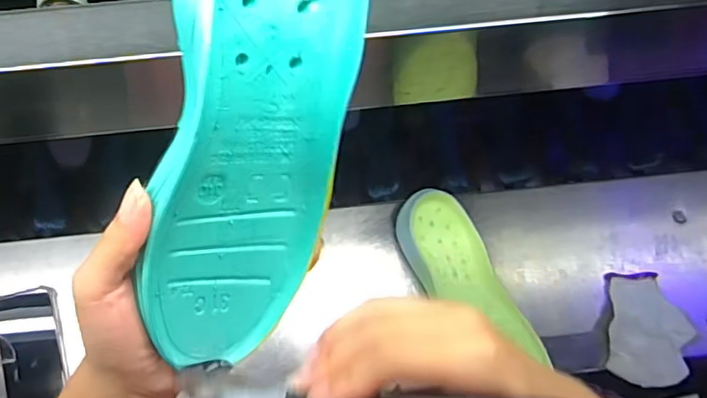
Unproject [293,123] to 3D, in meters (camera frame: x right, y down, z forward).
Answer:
(-0.028, -0.033, 0.249)

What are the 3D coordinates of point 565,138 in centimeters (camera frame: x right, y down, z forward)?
(30.6, -8.7, 91.2)

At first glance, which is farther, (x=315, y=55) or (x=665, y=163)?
(x=665, y=163)

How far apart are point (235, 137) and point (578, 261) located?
2.183 feet

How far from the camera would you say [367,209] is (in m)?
0.773

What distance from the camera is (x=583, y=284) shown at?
789 mm

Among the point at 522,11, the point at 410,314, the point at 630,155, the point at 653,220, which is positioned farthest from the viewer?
the point at 630,155

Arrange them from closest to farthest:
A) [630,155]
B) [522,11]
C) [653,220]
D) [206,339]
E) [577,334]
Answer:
[206,339]
[522,11]
[577,334]
[653,220]
[630,155]

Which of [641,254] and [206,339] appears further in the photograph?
[641,254]

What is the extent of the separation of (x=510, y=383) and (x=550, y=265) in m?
0.593

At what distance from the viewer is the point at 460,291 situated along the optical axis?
729mm

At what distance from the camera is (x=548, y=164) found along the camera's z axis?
0.913 m

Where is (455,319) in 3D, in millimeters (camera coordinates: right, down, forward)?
(40, 50, 239)

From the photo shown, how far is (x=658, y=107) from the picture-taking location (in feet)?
3.283

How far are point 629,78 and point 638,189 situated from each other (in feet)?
0.555

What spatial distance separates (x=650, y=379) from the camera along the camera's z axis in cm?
75.2

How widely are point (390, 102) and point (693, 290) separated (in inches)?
18.29

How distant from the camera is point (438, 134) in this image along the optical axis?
84.7 centimetres

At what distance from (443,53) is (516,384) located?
651 mm

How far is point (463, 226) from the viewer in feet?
2.436

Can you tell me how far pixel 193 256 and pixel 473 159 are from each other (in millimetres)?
733

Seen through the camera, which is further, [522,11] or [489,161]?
[489,161]

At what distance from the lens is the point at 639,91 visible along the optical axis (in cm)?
98.8
